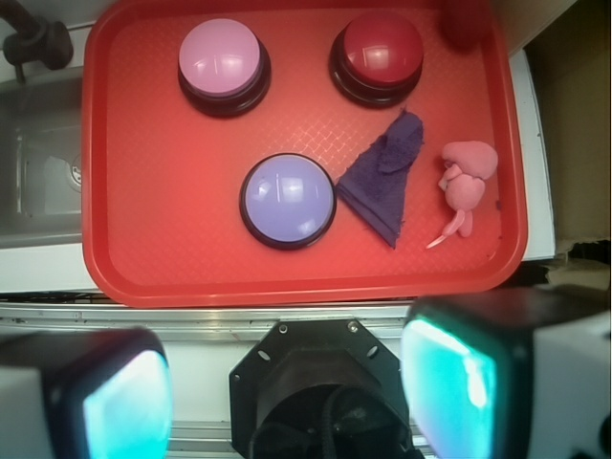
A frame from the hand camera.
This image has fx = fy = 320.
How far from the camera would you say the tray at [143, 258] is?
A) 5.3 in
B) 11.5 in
B)

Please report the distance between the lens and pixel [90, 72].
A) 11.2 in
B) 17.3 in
A)

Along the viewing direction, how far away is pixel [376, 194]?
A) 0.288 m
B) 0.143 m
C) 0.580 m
A)

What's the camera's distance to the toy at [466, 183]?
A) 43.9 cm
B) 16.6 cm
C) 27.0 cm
C)

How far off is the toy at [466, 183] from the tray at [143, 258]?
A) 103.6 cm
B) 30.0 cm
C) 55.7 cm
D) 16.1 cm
B)

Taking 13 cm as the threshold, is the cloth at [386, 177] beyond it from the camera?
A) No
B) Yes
B)

